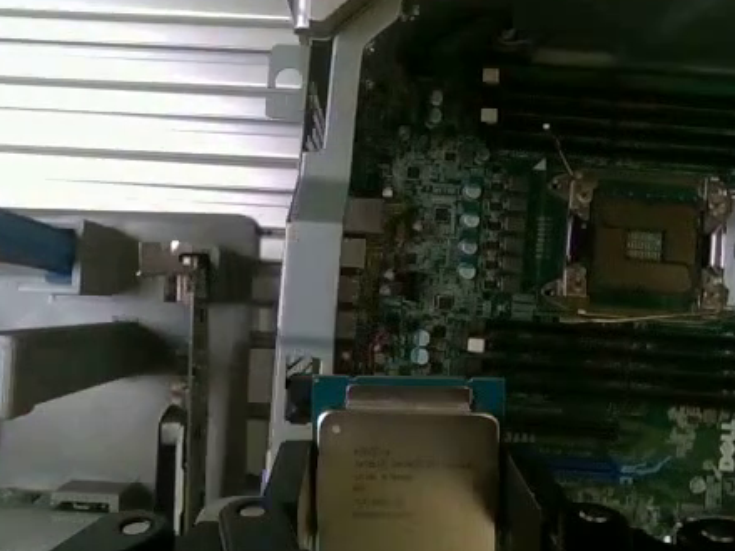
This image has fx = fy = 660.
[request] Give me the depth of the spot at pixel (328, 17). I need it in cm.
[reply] 20.5
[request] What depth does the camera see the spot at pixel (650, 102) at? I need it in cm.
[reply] 34.8
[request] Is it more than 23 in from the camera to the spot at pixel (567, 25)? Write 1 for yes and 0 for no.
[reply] 0
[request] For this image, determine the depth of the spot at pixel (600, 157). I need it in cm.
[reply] 34.8
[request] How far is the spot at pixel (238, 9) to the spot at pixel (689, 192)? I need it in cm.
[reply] 26.7
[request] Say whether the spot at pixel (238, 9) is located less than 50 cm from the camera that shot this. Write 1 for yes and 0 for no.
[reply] 1
